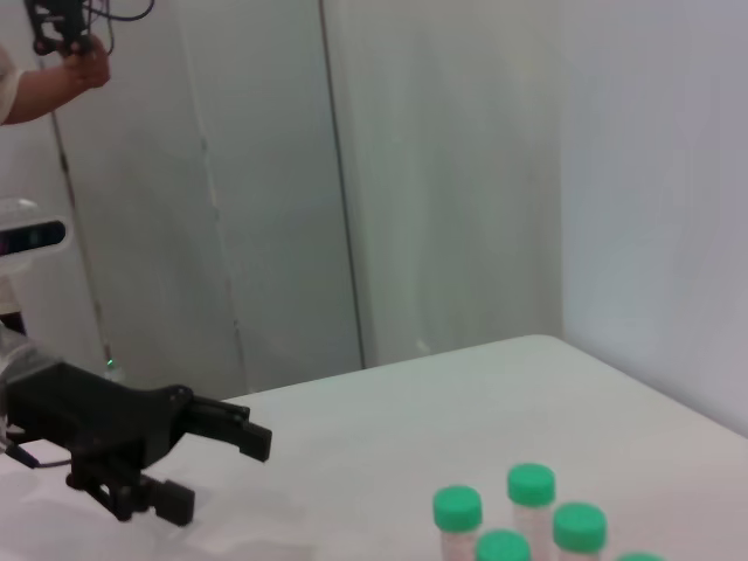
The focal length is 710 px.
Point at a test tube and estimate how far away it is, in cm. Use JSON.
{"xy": [458, 511], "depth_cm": 29.4}
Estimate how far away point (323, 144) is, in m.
1.711
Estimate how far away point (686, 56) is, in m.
0.552
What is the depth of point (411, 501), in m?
0.535
